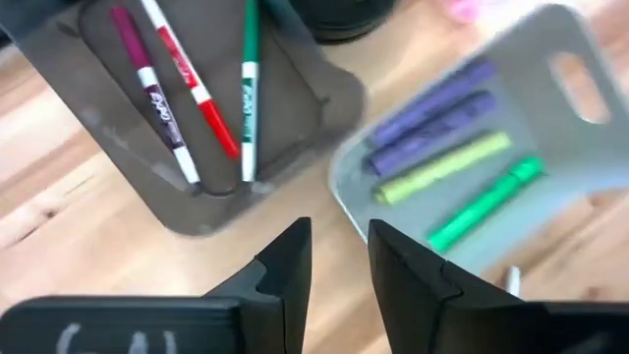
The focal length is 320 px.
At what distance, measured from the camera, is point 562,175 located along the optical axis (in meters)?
0.26

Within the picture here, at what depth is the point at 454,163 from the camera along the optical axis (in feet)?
0.85

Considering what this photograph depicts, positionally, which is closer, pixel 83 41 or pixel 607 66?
pixel 607 66

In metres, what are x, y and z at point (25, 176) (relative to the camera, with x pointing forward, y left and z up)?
(0.233, 0.216, 0.002)

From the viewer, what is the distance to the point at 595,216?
30.5 cm

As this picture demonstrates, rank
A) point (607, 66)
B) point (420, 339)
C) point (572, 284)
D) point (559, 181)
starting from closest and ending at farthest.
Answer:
point (420, 339) → point (607, 66) → point (559, 181) → point (572, 284)

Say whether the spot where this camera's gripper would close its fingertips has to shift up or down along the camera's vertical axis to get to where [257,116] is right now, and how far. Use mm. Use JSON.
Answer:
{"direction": "up", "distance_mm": 69}

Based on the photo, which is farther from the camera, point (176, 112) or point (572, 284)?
point (572, 284)

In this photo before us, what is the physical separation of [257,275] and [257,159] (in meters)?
0.19

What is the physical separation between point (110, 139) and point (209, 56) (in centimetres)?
9.7

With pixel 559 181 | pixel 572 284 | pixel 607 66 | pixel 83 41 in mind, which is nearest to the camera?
pixel 607 66

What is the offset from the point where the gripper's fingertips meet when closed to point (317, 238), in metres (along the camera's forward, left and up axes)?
(0.160, 0.009, -0.030)

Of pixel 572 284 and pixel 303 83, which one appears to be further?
pixel 572 284

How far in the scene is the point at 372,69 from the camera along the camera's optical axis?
265 millimetres

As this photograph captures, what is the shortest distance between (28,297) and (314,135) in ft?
0.82

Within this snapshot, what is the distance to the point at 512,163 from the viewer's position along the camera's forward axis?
28.1 centimetres

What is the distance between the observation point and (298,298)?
71 millimetres

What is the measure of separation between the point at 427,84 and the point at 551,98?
9.5 centimetres

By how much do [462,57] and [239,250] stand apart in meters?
0.25

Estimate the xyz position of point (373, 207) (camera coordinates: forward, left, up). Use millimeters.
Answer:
(263, -47, -23)

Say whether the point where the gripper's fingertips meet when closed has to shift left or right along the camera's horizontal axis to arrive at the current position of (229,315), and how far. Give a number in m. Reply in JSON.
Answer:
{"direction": "left", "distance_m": 0.020}

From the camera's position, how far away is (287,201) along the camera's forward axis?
26.3 cm

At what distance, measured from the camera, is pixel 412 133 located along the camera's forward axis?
25.4 centimetres

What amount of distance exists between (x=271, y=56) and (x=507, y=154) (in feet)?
0.72

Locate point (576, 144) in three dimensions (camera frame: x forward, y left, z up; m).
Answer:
(0.249, -0.205, 0.028)

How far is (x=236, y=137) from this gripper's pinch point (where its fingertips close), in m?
0.17

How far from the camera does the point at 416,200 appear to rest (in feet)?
0.89
